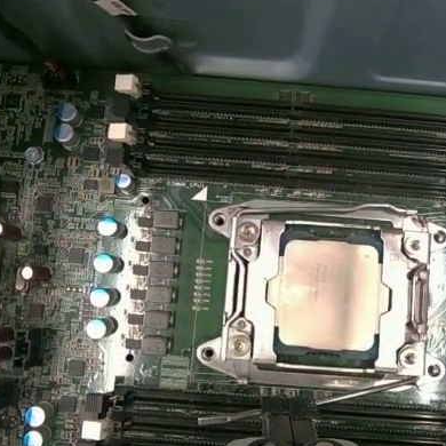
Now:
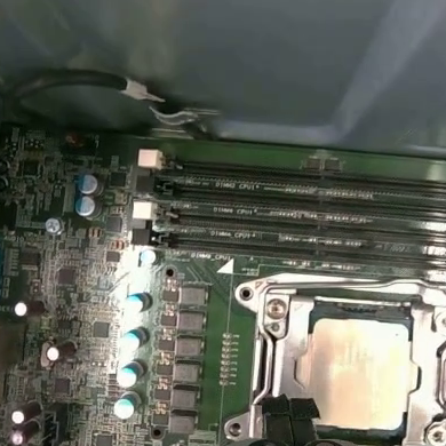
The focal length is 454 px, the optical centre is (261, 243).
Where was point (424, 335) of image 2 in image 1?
[394, 258]
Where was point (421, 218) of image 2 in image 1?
[388, 147]
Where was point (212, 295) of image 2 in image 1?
[186, 221]
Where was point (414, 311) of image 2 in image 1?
[383, 234]
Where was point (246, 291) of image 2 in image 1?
[219, 217]
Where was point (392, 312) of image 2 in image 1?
[363, 236]
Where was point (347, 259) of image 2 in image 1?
[317, 185]
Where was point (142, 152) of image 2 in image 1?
[118, 77]
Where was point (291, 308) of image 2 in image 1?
[262, 231]
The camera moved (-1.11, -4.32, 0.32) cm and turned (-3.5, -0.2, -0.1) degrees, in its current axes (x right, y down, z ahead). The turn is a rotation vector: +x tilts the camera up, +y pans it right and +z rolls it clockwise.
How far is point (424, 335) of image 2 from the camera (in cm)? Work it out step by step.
In image 1: (394, 258)
Lens distortion: small
Without the rotation = (394, 258) rotated by (3.5, 0.2, 0.1) degrees = (396, 230)
Parallax in y = 230 - 335 = -105 px
Pixels from centre = 230 - 243 = -13 px
Depth = (focal length × move down - pixels from centre × move ahead) / parallax = (454 × (-4.32) - (-13) × 0.32) / (-105) = (-1961.28 - (-4.16)) / (-105) = -1957.12 / (-105) = 18.6 cm
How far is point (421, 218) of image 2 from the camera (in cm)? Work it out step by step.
In image 1: (388, 147)
Lens distortion: small
Without the rotation = (388, 147) rotated by (3.5, 0.2, 0.1) degrees = (392, 118)
Parallax in y = 118 - 218 = -100 px
Pixels from centre = 118 - 243 = -125 px
Depth = (focal length × move down - pixels from centre × move ahead) / parallax = (454 × (-4.32) - (-125) × 0.32) / (-100) = (-1961.28 - (-40)) / (-100) = -1921.28 / (-100) = 19.2 cm
